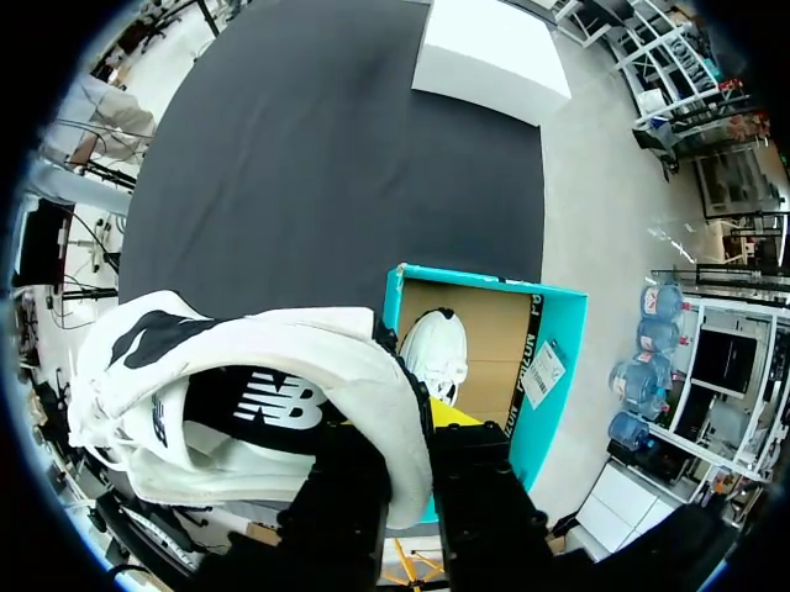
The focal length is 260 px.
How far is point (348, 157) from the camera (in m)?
0.398
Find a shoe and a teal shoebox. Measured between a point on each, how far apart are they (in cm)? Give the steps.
Shoe: at (435, 345), depth ~ 37.8 cm
Teal shoebox: at (520, 323), depth ~ 47.5 cm
Gap across the image ~ 17.7 cm
Depth gap = 47.5 - 37.8 = 9.7 cm
Total distance = sqrt(gap across the image**2 + depth gap**2) = sqrt(17.7**2 + 9.7**2) = 20.2 cm
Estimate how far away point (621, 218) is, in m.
1.484
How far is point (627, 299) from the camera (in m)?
1.539
